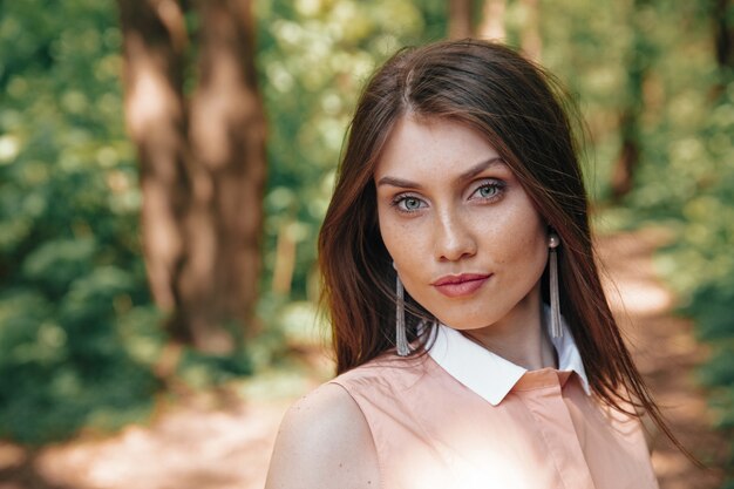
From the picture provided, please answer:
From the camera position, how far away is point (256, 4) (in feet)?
22.1

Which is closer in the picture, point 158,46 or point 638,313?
point 158,46

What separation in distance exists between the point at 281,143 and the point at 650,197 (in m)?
12.9

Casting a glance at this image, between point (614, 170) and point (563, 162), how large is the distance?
19.1 m

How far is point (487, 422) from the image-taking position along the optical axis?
1409mm

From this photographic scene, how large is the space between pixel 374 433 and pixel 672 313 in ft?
27.4

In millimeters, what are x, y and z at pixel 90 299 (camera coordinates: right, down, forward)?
(-2090, 417, 5859)

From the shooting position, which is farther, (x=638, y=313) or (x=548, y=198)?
(x=638, y=313)

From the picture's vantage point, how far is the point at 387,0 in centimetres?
1044

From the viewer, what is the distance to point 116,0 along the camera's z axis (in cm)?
639

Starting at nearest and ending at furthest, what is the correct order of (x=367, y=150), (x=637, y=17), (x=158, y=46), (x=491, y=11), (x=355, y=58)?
(x=367, y=150), (x=158, y=46), (x=355, y=58), (x=491, y=11), (x=637, y=17)

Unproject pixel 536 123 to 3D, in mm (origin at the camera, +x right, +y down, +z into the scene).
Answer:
(319, -228, 1460)

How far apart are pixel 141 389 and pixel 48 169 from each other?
73.4 inches

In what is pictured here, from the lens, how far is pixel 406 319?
5.30ft

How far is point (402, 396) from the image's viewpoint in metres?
1.40

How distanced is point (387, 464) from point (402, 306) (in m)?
0.36

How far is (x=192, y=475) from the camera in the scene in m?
4.93

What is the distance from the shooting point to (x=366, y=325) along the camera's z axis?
1628mm

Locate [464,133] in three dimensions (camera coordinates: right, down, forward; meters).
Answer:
(0.17, -0.20, 1.37)

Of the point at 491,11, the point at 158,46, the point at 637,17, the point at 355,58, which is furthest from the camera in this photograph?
the point at 637,17

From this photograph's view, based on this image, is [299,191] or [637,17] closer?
[299,191]

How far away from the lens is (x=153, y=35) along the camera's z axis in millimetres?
6461

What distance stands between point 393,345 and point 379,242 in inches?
8.9
